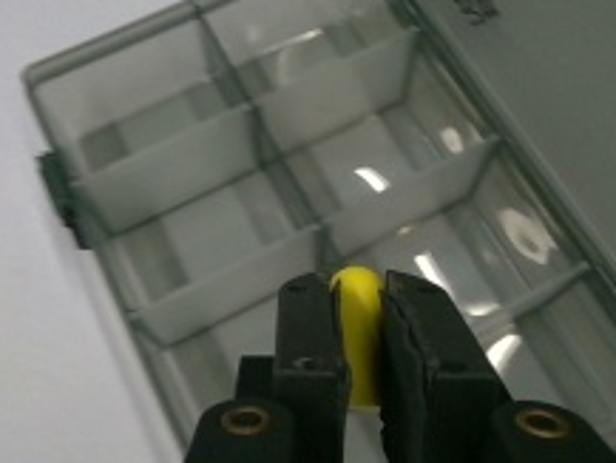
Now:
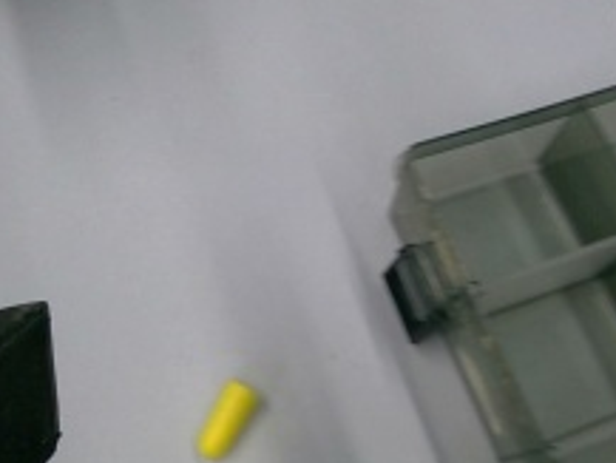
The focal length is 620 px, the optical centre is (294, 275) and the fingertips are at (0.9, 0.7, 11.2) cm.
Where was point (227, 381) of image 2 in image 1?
out of view
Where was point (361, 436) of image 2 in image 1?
[42, 335]
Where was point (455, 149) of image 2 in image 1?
[77, 69]
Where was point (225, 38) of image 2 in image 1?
out of view
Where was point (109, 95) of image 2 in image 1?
out of view
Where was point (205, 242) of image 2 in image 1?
out of view
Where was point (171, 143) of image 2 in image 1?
out of view
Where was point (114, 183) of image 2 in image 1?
out of view
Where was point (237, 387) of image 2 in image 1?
out of view
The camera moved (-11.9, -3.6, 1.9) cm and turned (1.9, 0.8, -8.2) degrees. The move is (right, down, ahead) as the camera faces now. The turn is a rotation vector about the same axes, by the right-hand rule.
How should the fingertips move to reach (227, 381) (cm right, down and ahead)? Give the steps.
Same point in image 1: out of view, so can't triangulate
Depth ≈ 20.6 cm
Right of the camera = (x − centre x) × depth / focal length = (227 − 294) × 20.6 / 620 = -2.2 cm
Down from the camera = (y − centre y) × depth / focal length = (381 − 275) × 20.6 / 620 = 3.5 cm
Offset = (right, down, depth) − fingertips = (-2.2, 3.5, 20.6) − (0.9, 0.7, 11.2) = (-3.1, 2.8, 9.4) cm
Between the fingers? no
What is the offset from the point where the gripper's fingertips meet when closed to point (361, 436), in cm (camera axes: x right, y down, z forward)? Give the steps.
Same point in image 1: (42, 335)
Lens distortion: small
With the camera's turn undone = (42, 335) rotated by (-1.9, -0.8, 8.2) degrees = (24, 319)
Parallax in x = 24 − 361 = -337 px
Pixels from centre = 24 − 294 = -270 px
Depth = (focal length × move right − pixels from centre × move ahead) / parallax = (620 × (-11.9) − (-270) × 1.9) / (-337) = (-7378 − (-513)) / (-337) = -6865 / (-337) = 20.4 cm
Right of the camera = (x − centre x) × depth / focal length = (361 − 294) × 20.4 / 620 = 2.2 cm
Down from the camera = (y − centre y) × depth / focal length = (436 − 275) × 20.4 / 620 = 5.3 cm
Offset = (right, down, depth) − fingertips = (2.2, 5.3, 20.4) − (0.9, 0.7, 11.2) = (1.3, 4.6, 9.2) cm
Between the fingers? no
